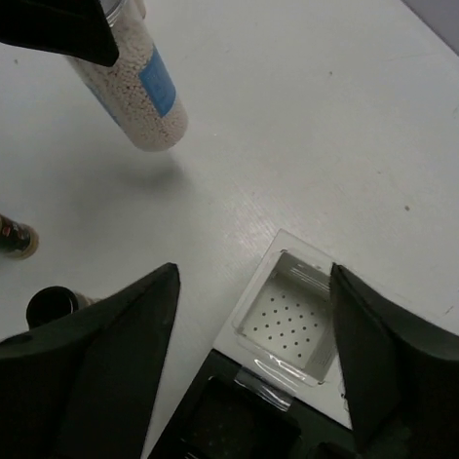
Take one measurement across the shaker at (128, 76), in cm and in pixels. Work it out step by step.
True span: about 5.8 cm
Opposite edges: (91, 91), (164, 63)
Span in the image = sqrt((164 - 91)^2 + (91 - 63)^2) = 78 px
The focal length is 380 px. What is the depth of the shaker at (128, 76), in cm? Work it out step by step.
Depth = focal length * true span / span in the image = 380 * 5.8 / 78 = 28.3 cm
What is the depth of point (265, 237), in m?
0.444
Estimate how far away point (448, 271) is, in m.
0.446
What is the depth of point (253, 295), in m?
0.296
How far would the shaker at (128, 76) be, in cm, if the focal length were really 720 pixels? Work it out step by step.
Depth = focal length * true span / span in the image = 720 * 5.8 / 78 = 53.5 cm
